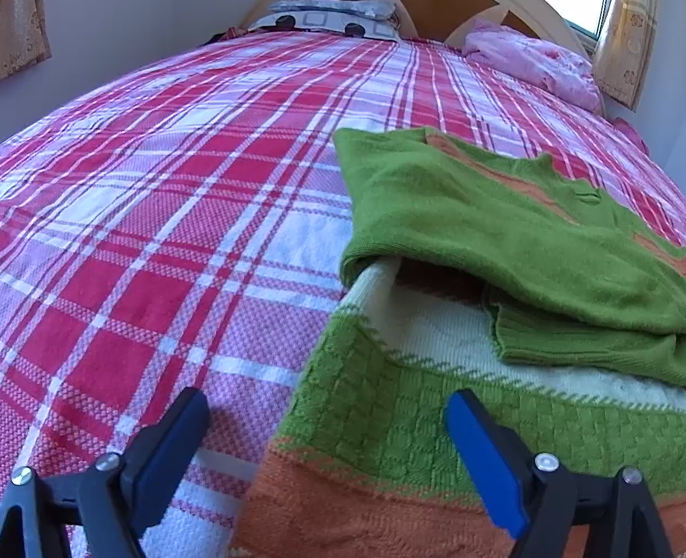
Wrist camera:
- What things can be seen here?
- Bed, plaid cover, knitted garment, pillows, headboard, curtains, window, gripper fingers
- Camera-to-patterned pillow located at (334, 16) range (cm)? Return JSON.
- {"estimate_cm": 102.4}
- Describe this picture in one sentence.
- A green, white and orange-brown knitted garment lies partly folded on a bed with a red and white plaid cover, with two dark gripper fingers in the foreground.
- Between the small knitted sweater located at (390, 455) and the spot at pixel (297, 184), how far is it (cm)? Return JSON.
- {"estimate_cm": 16.8}
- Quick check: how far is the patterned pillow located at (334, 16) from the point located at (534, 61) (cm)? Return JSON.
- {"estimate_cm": 75.9}
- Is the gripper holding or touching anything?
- It doesn't appear to be holding anything.
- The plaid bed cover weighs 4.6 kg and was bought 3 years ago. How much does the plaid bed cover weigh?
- The plaid bed cover weighs 4.6 kg.
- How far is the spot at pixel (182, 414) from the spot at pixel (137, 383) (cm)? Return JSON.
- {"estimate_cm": 3.8}
